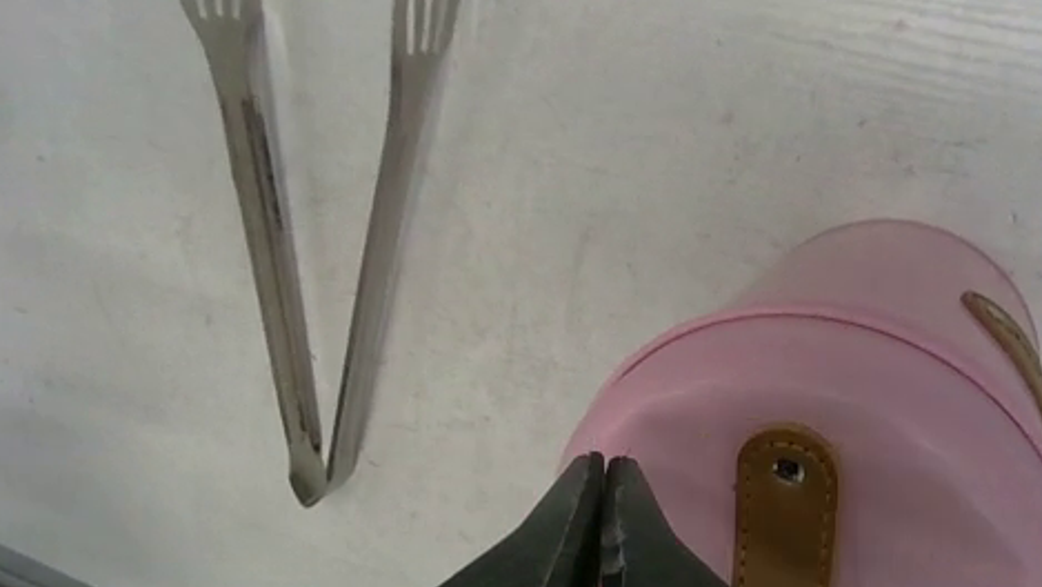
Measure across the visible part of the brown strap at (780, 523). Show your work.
Physical span ~ 1.8 cm
Edge pixels: (735, 522), (833, 525)
Apparent span = sqrt((833 - 735)**2 + (525 - 522)**2) = 98 px
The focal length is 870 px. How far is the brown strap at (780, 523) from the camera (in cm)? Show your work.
Depth = focal length * physical span / apparent span = 870 * 1.8 / 98 = 16.0 cm
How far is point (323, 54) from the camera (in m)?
0.366
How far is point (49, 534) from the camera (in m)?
0.545
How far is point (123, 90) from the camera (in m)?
0.413
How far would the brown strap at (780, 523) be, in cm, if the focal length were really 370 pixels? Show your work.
Depth = focal length * physical span / apparent span = 370 * 1.8 / 98 = 6.8 cm
